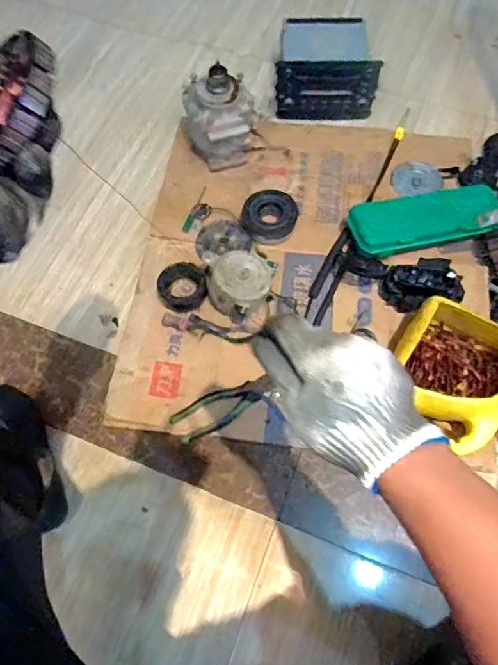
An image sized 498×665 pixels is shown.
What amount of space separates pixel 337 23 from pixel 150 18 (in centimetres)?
53.6

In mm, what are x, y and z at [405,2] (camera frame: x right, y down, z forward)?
(403, -849, 1293)

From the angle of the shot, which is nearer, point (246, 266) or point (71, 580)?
point (71, 580)

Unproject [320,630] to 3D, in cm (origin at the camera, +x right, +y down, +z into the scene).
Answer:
(10.1, 41.9, 70.9)

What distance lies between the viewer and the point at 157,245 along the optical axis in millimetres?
966

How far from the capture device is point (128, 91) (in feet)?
3.934

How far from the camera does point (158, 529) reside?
0.756 metres

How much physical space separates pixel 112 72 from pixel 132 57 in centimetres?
7.6

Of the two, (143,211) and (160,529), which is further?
(143,211)

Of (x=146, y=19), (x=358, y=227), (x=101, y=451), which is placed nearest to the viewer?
(x=101, y=451)

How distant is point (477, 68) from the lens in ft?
3.907

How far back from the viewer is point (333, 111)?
1.090 m

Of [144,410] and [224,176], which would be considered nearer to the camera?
[144,410]

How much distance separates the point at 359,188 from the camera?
1.015 m

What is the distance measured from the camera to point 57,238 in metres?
0.999

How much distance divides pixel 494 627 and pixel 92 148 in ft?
3.534

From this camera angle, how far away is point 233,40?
127.4 cm

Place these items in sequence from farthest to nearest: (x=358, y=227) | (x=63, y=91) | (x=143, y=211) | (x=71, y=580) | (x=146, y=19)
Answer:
(x=146, y=19) > (x=63, y=91) > (x=143, y=211) > (x=358, y=227) > (x=71, y=580)

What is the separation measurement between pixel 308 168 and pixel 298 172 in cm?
2.4

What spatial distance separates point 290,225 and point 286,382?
26.13 inches

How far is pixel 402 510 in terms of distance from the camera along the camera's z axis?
30.9 centimetres

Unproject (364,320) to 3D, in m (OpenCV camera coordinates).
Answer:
(0.200, -0.020, 0.870)

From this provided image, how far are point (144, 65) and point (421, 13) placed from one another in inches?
28.00
